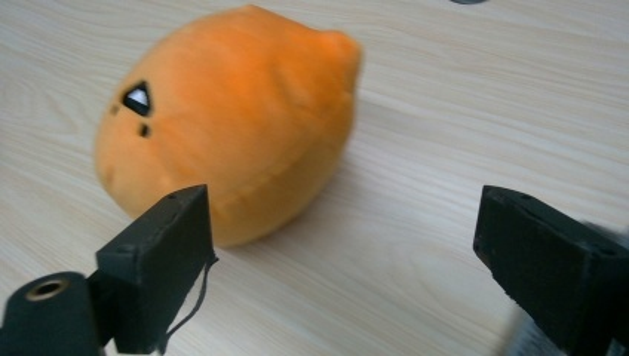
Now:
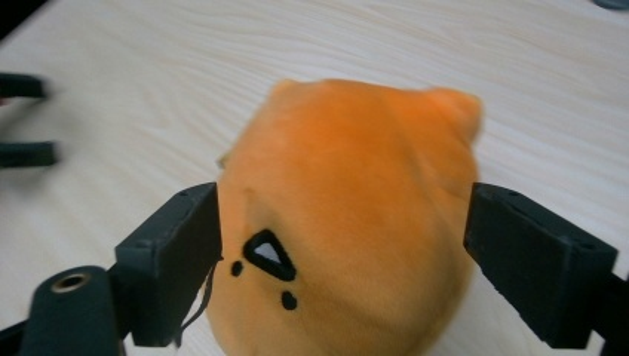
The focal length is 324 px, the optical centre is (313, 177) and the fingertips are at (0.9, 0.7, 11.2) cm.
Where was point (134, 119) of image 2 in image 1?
[39, 128]
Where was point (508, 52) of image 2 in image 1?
[386, 39]
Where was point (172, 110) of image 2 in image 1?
[81, 116]
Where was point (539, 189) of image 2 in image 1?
[419, 144]
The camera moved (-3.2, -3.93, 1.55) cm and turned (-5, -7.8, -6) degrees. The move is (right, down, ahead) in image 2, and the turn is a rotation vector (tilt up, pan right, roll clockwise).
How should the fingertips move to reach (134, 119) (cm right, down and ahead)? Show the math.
Match in image 1: (39, 128)
Lens distortion: small
Without the rotation = (39, 128) rotated by (5, 7.8, 6) degrees = (110, 81)
Disparity in y = 81 - 119 = -38 px
Pixels from centre = 81 - 177 = -96 px
Depth = (focal length * move down - pixels from centre * move ahead) / disparity = (324 * (-3.93) - (-96) * 1.55) / (-38) = (-1273.32 - (-148.8)) / (-38) = -1124.52 / (-38) = 29.6 cm
Right of the camera ≈ -16.6 cm
Down from the camera ≈ -5.4 cm
Offset = (right, down, depth) - fingertips = (-16.6, -5.4, 29.6) - (0.9, 0.7, 11.2) = (-17.5, -6.1, 18.4) cm
Between the fingers? no
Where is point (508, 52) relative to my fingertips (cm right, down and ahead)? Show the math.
Match in image 1: (386, 39)
Lens distortion: small
Without the rotation = (386, 39) rotated by (5, 7.8, 6) degrees = (456, 9)
Disparity in x = 456 - 508 = -52 px
Pixels from centre = 456 - 313 = 143 px
Depth = (focal length * move right - pixels from centre * move ahead) / disparity = (324 * (-3.2) - 143 * 1.55) / (-52) = (-1036.8 - 221.65) / (-52) = -1258.45 / (-52) = 24.2 cm
Right of the camera ≈ 14.7 cm
Down from the camera ≈ -9.5 cm
Offset = (right, down, depth) - fingertips = (14.7, -9.5, 24.2) - (0.9, 0.7, 11.2) = (13.8, -10.2, 13.0) cm
Between the fingers? no
